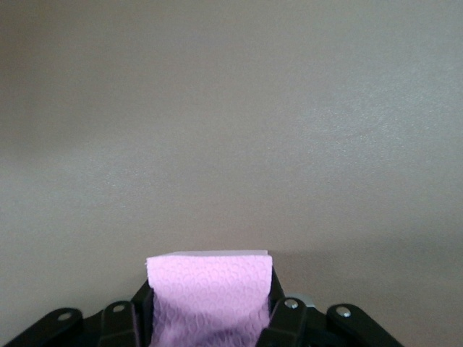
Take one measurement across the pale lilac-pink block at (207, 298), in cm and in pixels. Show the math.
True size ≈ 5.0 cm
Endpoints: (155, 298), (267, 298)
Size in pixels = 267 - 155 = 112 px
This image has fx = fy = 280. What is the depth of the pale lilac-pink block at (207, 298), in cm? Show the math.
Distance = focal length · true size / size in pixels = 280 · 5.0 / 112 = 12.5 cm
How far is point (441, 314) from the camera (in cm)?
17.4
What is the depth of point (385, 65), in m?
0.20
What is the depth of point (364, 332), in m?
0.09
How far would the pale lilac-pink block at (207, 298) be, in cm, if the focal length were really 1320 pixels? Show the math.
Distance = focal length · true size / size in pixels = 1320 · 5.0 / 112 = 58.9 cm
